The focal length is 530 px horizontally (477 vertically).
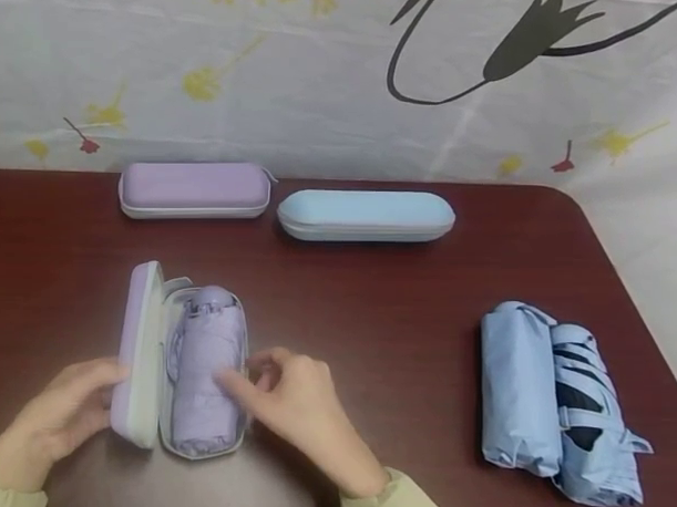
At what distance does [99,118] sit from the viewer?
21.42 inches

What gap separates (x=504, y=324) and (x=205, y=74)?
1.360ft

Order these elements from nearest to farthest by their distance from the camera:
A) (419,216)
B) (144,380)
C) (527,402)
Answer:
(144,380) < (527,402) < (419,216)

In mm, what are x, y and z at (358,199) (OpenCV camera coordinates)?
(21, -68, 622)

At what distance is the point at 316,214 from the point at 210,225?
12.9 cm

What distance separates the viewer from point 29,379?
478 mm

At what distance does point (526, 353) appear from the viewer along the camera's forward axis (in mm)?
570

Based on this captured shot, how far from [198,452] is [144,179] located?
318 millimetres

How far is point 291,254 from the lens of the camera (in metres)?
0.62

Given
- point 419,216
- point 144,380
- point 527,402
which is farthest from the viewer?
point 419,216

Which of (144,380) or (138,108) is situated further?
(138,108)

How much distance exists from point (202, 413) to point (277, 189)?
343 mm

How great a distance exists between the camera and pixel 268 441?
502 millimetres

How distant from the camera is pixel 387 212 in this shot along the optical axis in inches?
24.68

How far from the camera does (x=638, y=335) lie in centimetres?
68.1

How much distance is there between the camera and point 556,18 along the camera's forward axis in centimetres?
54.5

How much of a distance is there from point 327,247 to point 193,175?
0.598 feet

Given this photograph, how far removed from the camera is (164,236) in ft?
1.97

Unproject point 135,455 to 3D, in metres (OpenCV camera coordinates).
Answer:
(-0.179, 0.203, 0.457)

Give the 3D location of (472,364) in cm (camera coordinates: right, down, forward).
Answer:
(13.3, 12.6, 60.6)

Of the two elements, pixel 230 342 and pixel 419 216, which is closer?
pixel 230 342

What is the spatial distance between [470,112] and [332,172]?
17.7 centimetres

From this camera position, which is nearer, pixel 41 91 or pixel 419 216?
pixel 41 91
